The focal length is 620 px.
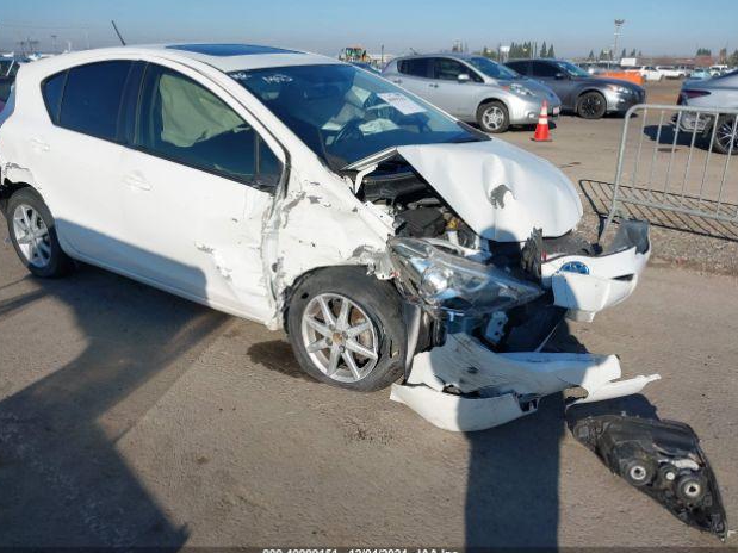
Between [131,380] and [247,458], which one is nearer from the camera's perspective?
[247,458]

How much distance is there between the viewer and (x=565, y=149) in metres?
11.3

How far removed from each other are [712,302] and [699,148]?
26.0ft

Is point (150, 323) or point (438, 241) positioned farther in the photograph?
point (150, 323)

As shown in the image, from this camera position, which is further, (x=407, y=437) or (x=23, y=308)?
(x=23, y=308)

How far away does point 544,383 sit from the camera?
2894 mm

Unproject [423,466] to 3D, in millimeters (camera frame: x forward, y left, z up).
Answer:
(2958, -260, -900)

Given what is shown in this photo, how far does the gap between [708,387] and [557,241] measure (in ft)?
3.97

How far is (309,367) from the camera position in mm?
3588

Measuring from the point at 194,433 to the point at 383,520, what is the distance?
114 centimetres

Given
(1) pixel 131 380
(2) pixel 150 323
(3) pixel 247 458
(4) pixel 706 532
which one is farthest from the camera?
(2) pixel 150 323

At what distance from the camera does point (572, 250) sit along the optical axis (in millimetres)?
3531

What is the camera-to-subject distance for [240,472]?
9.62 ft

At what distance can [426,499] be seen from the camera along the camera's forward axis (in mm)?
2757

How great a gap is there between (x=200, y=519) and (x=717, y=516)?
2127 mm

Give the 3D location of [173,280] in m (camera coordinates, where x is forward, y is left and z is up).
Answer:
(4.02, 1.26, -0.03)

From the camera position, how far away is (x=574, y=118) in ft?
53.5

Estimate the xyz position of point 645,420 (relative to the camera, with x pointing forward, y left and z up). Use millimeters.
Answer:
(2901, -1281, -665)

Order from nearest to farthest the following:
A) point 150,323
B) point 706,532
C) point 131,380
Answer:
point 706,532 → point 131,380 → point 150,323

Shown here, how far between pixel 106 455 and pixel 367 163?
6.58ft

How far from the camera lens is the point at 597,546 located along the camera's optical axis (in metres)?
2.50

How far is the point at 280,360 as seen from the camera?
3.91 metres

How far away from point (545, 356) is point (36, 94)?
4.10 meters
